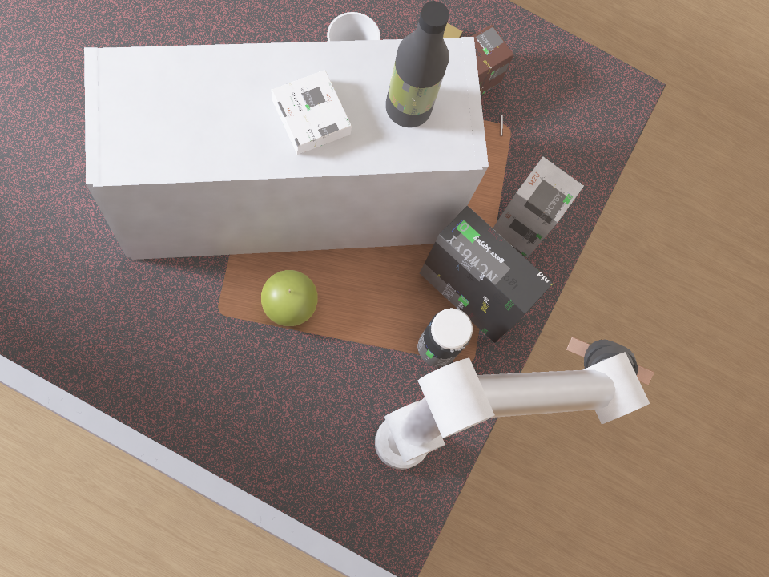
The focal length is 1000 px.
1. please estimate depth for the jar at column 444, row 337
140 cm.
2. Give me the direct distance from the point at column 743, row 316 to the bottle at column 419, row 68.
158 cm.
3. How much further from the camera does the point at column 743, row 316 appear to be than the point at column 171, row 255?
91 cm.
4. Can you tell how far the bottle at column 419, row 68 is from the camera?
113 cm.
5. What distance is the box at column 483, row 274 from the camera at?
136 cm.
